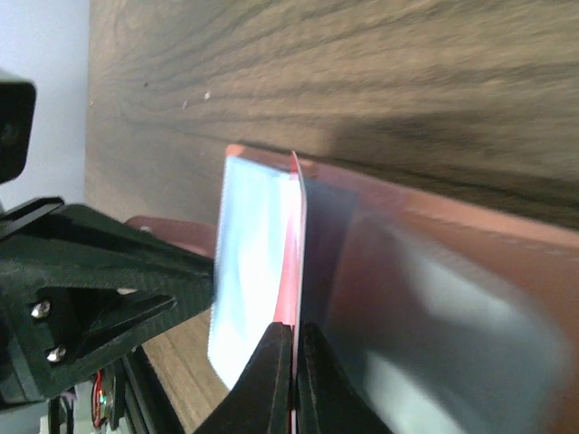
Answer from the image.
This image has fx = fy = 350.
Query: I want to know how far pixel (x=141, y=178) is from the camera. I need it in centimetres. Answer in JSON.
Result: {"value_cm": 29.3}
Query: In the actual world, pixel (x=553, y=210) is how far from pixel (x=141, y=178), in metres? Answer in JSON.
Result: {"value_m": 0.287}
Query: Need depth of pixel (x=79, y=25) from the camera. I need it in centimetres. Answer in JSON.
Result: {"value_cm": 58.0}
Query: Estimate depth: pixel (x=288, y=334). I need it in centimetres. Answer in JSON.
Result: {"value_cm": 8.4}
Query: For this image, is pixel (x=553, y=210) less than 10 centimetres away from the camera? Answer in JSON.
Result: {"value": true}
